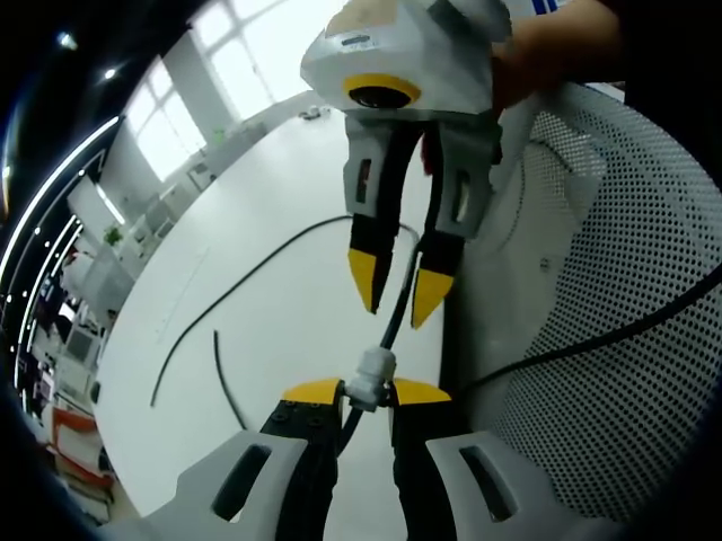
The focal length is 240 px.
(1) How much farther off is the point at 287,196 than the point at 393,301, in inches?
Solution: Roughly 10.8 in farther from the camera.
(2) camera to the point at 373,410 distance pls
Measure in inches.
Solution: Roughly 4.0 in.
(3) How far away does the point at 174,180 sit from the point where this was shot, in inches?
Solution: Maybe 87.4 in.
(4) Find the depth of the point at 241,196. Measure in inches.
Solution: I'd say 27.3 in.
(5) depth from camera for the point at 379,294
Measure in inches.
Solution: Its depth is about 6.4 in.
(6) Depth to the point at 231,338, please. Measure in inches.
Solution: The depth is 12.5 in.
